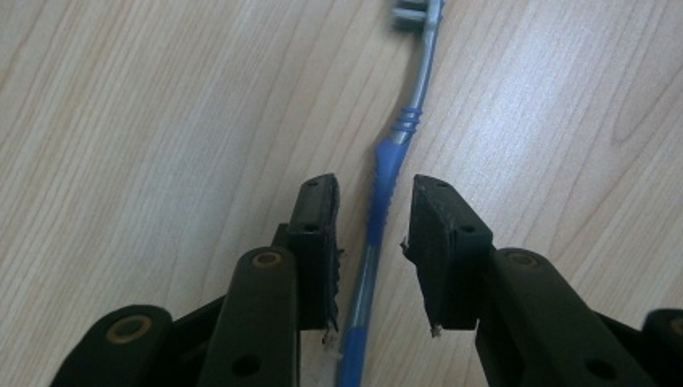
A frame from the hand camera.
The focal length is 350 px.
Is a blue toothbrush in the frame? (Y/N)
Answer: Y
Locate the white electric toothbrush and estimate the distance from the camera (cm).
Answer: not in view
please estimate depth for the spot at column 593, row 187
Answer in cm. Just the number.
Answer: 13.1
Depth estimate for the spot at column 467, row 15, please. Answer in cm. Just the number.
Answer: 12.9
